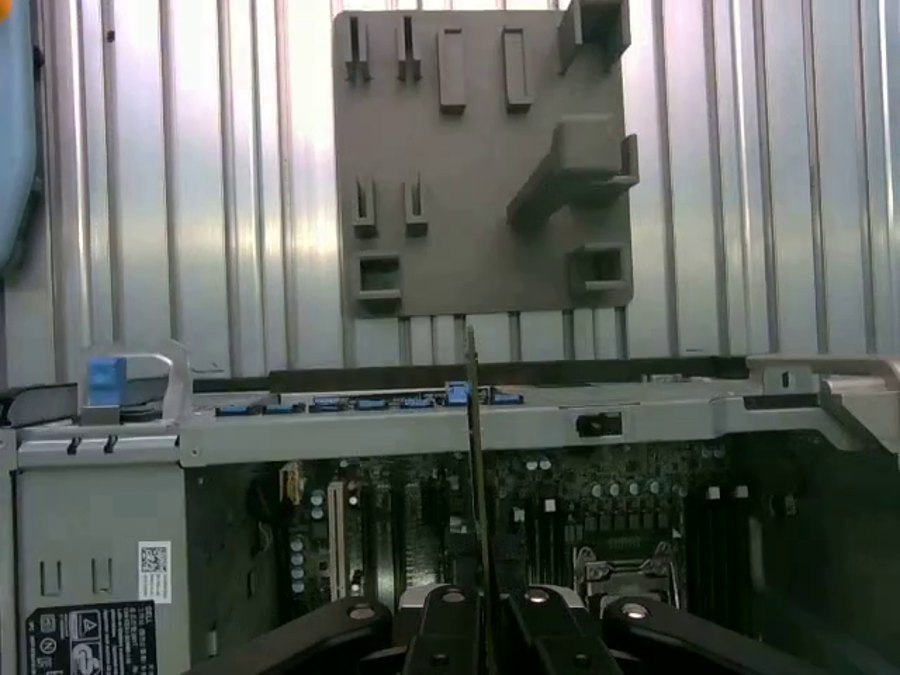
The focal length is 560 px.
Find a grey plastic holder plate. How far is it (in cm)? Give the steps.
Pixel: (454, 99)
Endpoints: (338, 165), (636, 155)
Size in pixels = sqrt((636 - 338)^2 + (165 - 155)^2) = 298 px
True size: about 20.2 cm
Depth = focal length * true size / size in pixels = 560 * 20.2 / 298 = 38.0 cm
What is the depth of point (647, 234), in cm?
41.0
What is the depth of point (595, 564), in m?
0.38
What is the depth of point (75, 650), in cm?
22.3
